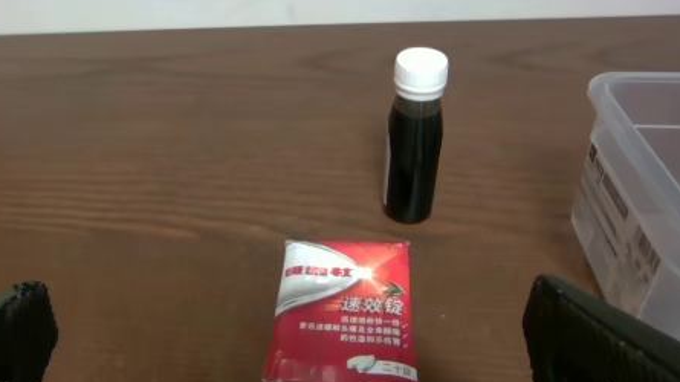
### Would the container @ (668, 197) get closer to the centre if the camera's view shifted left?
No.

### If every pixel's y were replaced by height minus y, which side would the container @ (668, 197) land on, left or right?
Right.

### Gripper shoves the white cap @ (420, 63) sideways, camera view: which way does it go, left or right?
Right.

